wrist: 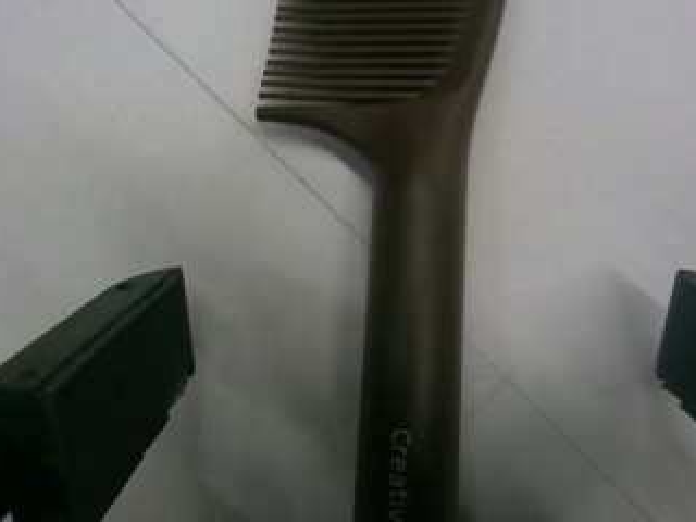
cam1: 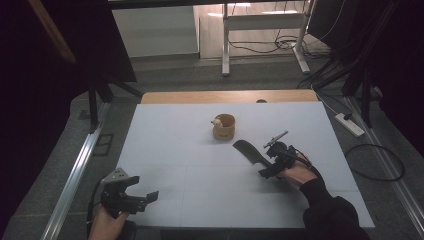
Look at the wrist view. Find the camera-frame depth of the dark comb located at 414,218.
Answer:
Around 88 mm.
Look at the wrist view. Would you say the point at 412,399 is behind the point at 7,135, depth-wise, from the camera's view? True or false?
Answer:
false
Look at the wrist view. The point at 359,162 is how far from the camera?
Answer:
The camera is 106 mm from the point at 359,162.
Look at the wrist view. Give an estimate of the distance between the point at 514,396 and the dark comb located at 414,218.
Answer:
About 44 mm.
